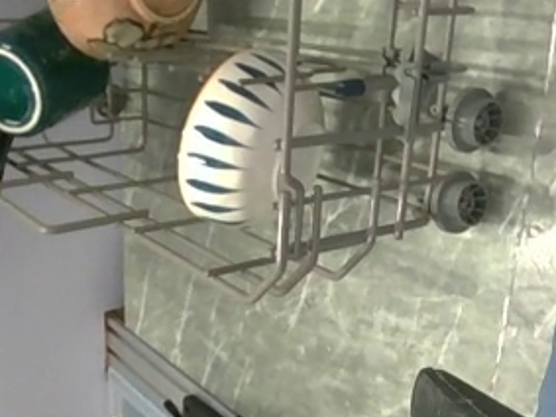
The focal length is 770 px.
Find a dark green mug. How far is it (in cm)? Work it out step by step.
Pixel: (30, 79)
Opposite edges: (9, 27), (61, 118)
Span in pixels = √((61 - 9)² + (118 - 27)²) = 105 px
True span ≈ 7.8 cm
Depth = focal length · true span / span in pixels = 770 · 7.8 / 105 = 57.2 cm
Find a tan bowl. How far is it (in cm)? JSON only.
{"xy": [109, 12], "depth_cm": 54.9}
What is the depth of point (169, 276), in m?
0.804
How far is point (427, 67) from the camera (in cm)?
38.9
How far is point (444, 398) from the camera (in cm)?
12.8
